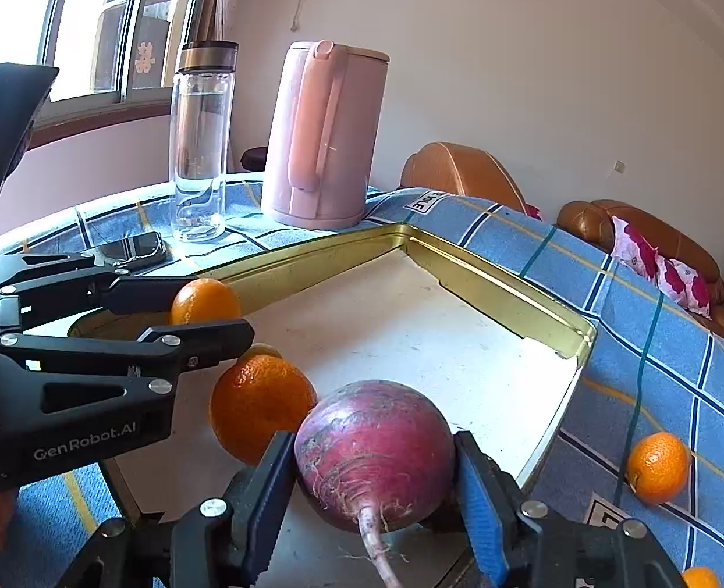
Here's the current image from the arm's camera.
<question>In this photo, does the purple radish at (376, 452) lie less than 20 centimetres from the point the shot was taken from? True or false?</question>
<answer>True.</answer>
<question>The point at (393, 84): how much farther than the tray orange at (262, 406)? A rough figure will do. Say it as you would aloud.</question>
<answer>One hundred ninety-six centimetres.</answer>
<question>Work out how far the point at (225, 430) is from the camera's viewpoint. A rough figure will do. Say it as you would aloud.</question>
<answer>Thirteen centimetres.</answer>
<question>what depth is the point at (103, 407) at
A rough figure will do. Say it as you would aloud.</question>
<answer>Seven centimetres.</answer>
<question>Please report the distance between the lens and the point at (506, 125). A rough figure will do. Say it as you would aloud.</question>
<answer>Two hundred fifteen centimetres.</answer>
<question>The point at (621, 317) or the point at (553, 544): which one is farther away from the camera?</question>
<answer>The point at (621, 317).</answer>
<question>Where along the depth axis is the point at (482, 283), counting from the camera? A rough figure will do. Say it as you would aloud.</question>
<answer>Twenty-nine centimetres.</answer>
